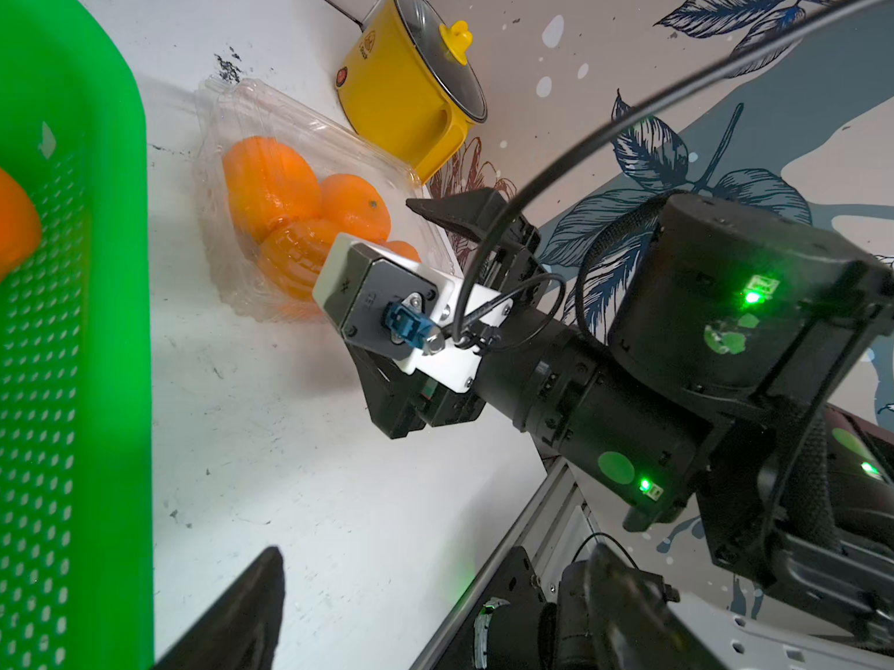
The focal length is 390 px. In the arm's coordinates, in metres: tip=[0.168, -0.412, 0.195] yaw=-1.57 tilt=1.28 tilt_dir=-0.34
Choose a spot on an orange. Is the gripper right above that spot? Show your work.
Orange: pixel (270, 177)
Where the gripper would land: (152, 613)
Gap right in the image ≈ -0.041 m (measured in the arm's xy plane; from this camera angle, the point appears right of the landing spot)
Gap up in the image ≈ 0.237 m
Image right, in the arm's axes = (cos(yaw), sin(yaw)) = (cos(-1.57), sin(-1.57)) = (0.001, -1.000)
Image up, in the arm's axes = (-sin(yaw), cos(yaw)) = (1.000, 0.001)
Move = gap right × image right + gap up × image up = -0.041 × (0.001, -1.000) + 0.237 × (1.000, 0.001) = (0.237, 0.041) m
Target = tip + move = (0.168, -0.412) + (0.237, 0.041) = (0.405, -0.371) m
Length of the move = √(0.237² + 0.041²) = 0.241 m
Lined up (within 0.02 m)? 0.241 ≥ 0.02, so no
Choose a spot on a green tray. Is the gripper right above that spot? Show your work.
Green tray: pixel (15, 506)
Where the gripper would land: (152, 613)
Gap right in the image ≈ -0.070 m
Gap up in the image ≈ 0.025 m
Image right, in the arm's axes = (cos(yaw), sin(yaw)) = (cos(-1.57), sin(-1.57)) = (0.001, -1.000)
Image up, in the arm's axes = (-sin(yaw), cos(yaw)) = (1.000, 0.001)
Move = gap right × image right + gap up × image up = -0.070 × (0.001, -1.000) + 0.025 × (1.000, 0.001) = (0.025, 0.070) m
Target = tip + move = (0.168, -0.412) + (0.025, 0.070) = (0.193, -0.342) m
Length of the move = √(0.025² + 0.070²) = 0.074 m
Lined up (within 0.02 m)? 0.074 ≥ 0.02, so no
